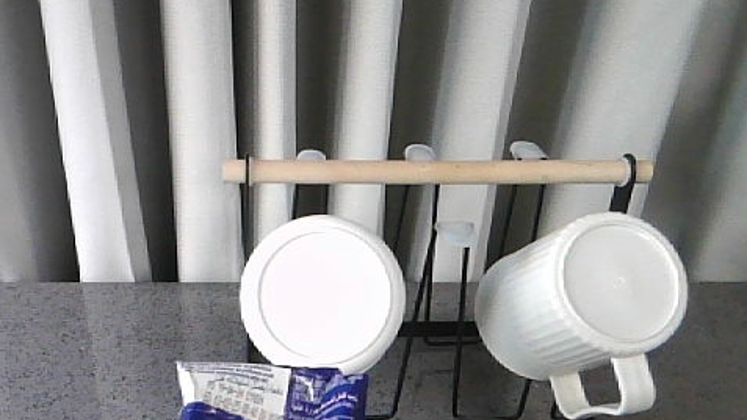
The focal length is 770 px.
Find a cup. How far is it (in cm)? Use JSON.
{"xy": [589, 298], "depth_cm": 39.0}
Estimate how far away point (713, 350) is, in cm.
59.4
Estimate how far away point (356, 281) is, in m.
0.393
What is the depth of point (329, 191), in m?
0.609
